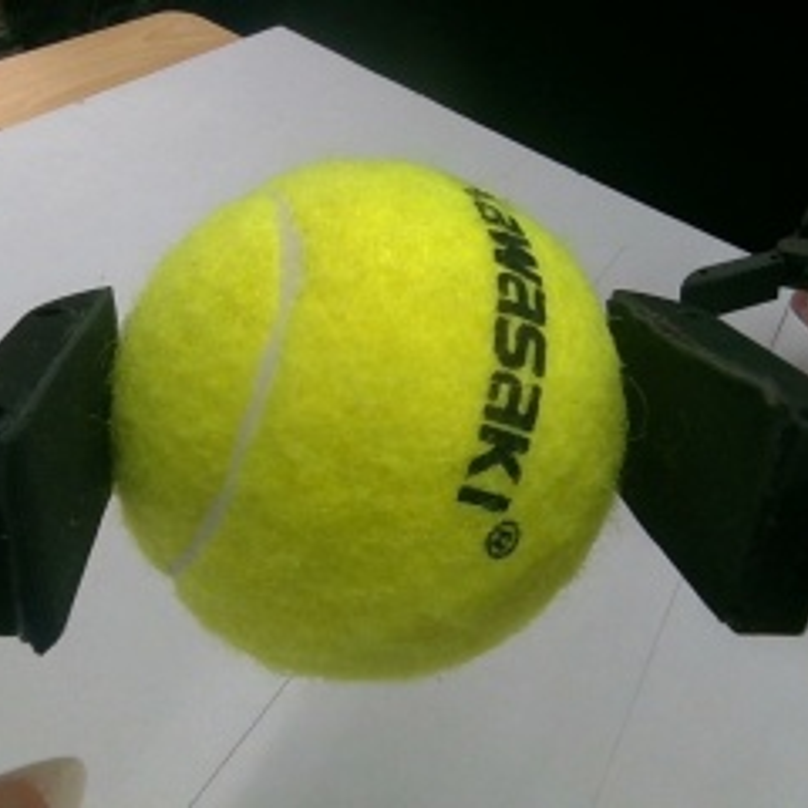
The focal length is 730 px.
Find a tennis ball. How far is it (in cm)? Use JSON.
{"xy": [368, 405], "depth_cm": 6.6}
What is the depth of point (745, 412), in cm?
7.8
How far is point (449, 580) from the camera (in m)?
0.070
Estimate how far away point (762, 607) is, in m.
0.080
